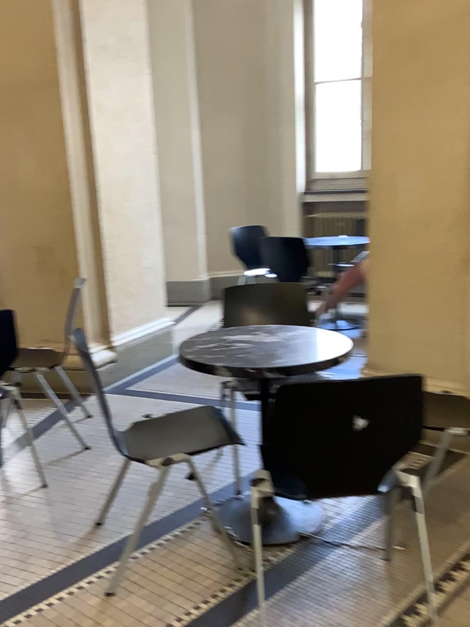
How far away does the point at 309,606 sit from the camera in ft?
7.48

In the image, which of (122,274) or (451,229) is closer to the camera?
(451,229)

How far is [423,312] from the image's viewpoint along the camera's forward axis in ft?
11.7

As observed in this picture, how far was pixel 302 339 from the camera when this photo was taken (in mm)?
2766

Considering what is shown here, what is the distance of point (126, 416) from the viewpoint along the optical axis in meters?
4.04

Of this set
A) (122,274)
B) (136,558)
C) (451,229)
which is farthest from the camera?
(122,274)

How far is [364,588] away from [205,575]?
54 cm

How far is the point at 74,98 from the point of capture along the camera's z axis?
4.47 meters

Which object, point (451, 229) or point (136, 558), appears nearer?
point (136, 558)

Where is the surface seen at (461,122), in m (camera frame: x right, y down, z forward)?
(1.00, -0.84, 3.29)

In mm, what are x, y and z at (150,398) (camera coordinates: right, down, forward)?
(-514, 519, 4458)

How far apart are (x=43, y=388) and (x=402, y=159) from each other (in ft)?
8.37

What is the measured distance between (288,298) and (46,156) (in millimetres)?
1926

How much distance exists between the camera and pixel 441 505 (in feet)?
9.52

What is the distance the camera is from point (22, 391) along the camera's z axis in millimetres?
4553

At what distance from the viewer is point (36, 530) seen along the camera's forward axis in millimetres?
2847

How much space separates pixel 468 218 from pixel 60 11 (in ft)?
8.62

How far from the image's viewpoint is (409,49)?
11.2 feet

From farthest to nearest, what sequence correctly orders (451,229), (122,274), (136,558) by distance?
(122,274)
(451,229)
(136,558)

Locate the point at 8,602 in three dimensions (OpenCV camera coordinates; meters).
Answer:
(-0.73, 0.94, 2.35)

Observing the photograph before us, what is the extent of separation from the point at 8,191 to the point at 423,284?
2.61 meters

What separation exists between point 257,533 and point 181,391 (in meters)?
2.35
